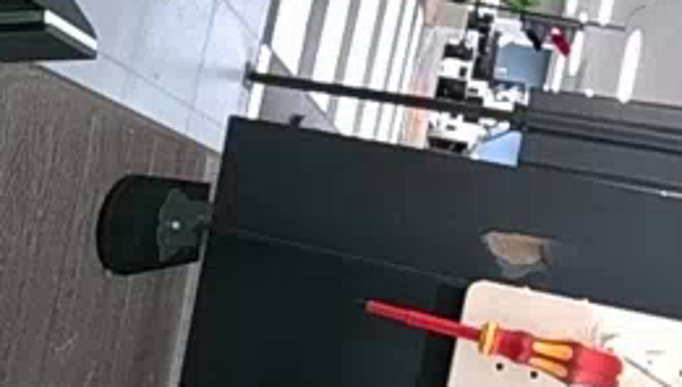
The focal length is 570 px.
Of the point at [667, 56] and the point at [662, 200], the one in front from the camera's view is the point at [662, 200].
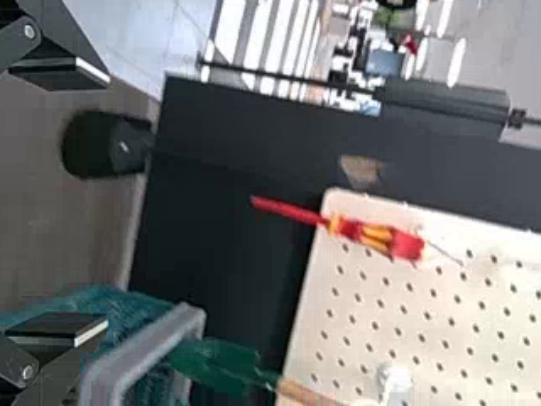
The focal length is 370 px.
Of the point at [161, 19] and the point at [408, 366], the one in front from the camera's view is the point at [408, 366].
